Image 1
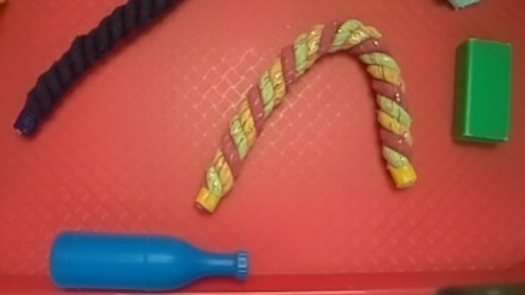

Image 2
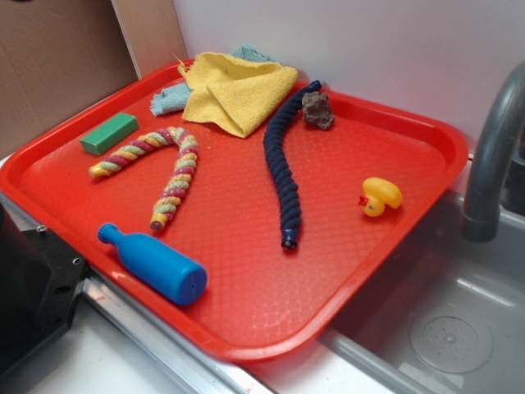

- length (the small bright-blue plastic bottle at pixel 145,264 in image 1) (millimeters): 106
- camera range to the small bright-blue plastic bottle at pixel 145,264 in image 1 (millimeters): 247
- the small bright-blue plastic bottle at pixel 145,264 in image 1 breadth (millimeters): 30
